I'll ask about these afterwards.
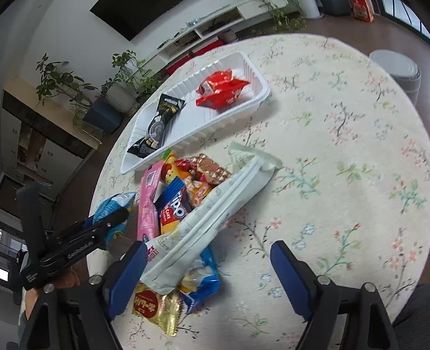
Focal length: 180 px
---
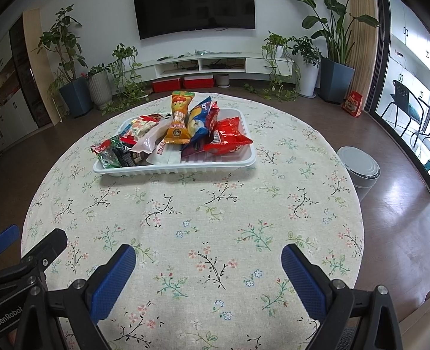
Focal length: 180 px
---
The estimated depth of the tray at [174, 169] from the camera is 27.4 centimeters.
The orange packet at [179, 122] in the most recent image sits 29.6 centimeters from the camera.
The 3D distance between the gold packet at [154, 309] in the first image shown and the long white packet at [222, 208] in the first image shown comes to 13.0 centimeters.
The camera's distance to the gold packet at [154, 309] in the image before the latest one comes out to 14.3 centimeters.
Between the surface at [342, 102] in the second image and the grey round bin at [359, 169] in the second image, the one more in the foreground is the grey round bin at [359, 169] in the second image.
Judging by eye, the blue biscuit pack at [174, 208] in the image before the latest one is 17.8 centimeters from the camera.
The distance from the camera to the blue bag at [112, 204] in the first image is 22.7 centimeters.
